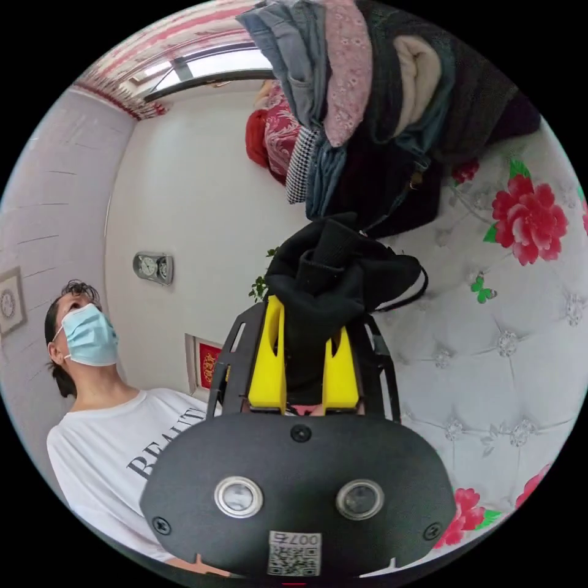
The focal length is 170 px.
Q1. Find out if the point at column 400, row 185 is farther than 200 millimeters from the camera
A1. yep

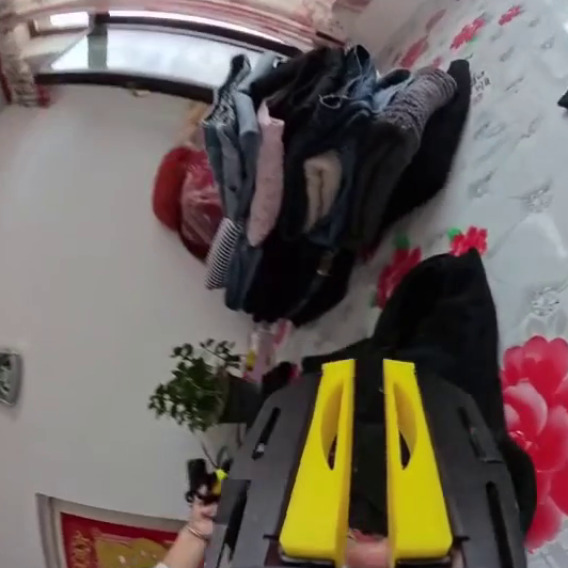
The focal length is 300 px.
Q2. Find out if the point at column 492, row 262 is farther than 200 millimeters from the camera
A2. yep

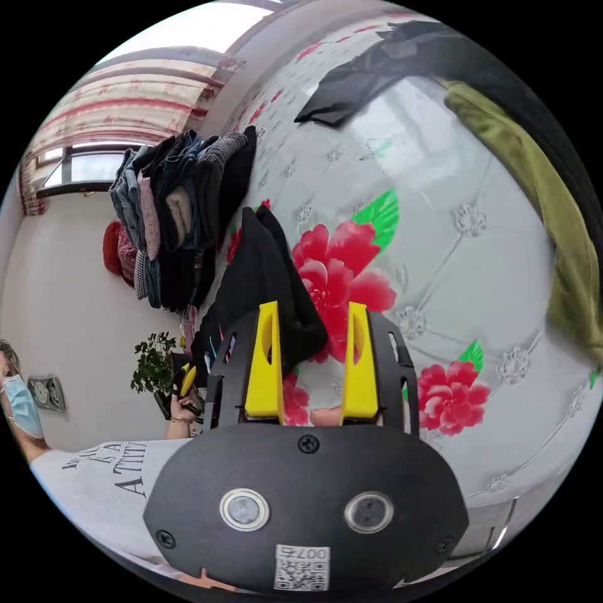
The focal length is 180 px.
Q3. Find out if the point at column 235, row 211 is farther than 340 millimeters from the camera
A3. yep

